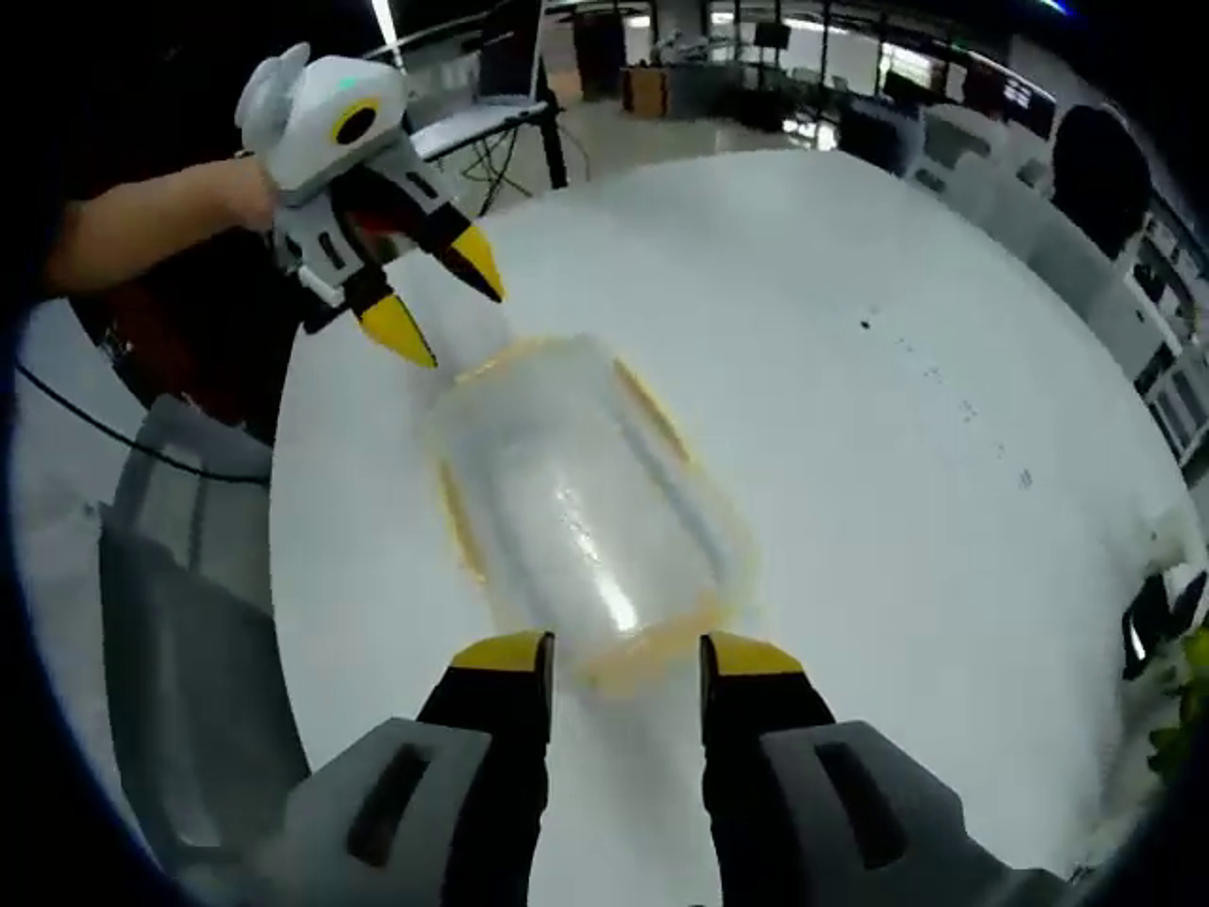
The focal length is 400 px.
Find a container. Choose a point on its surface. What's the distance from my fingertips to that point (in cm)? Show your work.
Where the fingertips would meet: at (653, 623), depth ≈ 12.8 cm
Container: at (577, 511), depth ≈ 24.7 cm
Forward = object depth − fingertip depth = 24.7 − 12.8 = 11.9 cm
Right of the fingertips ≈ -3.8 cm
Down from the fingertips ≈ -2.4 cm
Distance = √(forward² + right² + down²) = √(11.9² + (-3.8)² + (-2.4)²) = 12.7 cm
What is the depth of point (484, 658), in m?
0.09
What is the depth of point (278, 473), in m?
0.30
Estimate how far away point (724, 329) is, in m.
0.32
